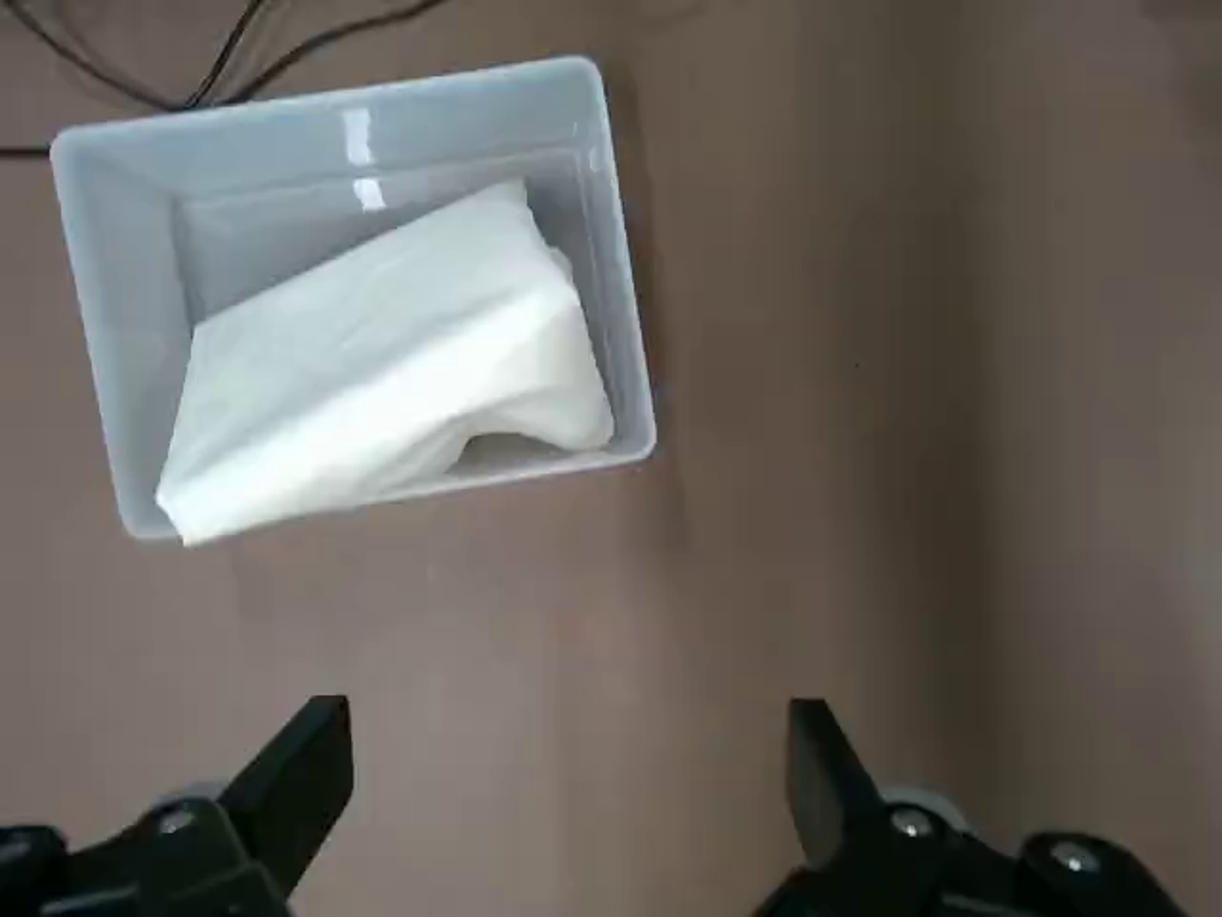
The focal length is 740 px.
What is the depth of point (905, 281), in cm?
55.1
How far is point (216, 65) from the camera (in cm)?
52.2
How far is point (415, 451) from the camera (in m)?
0.417
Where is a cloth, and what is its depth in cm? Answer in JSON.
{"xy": [340, 386], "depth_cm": 39.8}
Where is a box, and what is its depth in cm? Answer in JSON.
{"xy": [193, 211], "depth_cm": 52.7}
